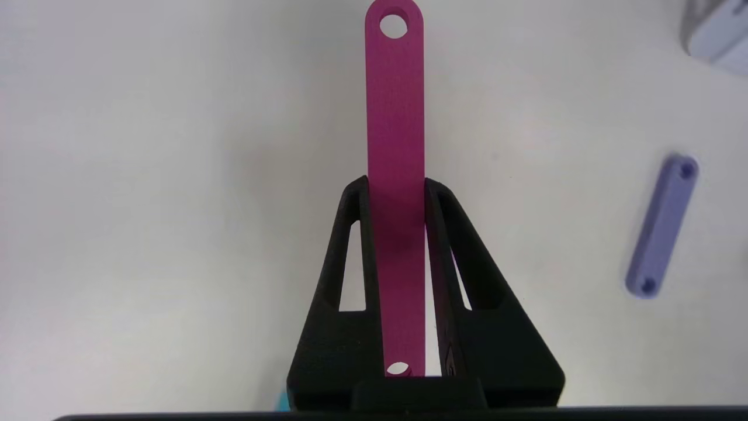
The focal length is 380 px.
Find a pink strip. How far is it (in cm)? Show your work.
Location: (395, 175)
Endpoints: (369, 188), (423, 187)
Size in the image = √((423 - 369)² + (188 - 187)²) = 54 px
Physical size ≈ 1.8 cm
Depth = focal length × physical size / size in the image = 380 × 1.8 / 54 = 12.7 cm
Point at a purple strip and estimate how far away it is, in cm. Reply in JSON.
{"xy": [661, 225], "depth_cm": 22.3}
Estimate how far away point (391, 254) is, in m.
0.13
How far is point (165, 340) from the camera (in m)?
0.20
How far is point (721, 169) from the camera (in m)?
0.24
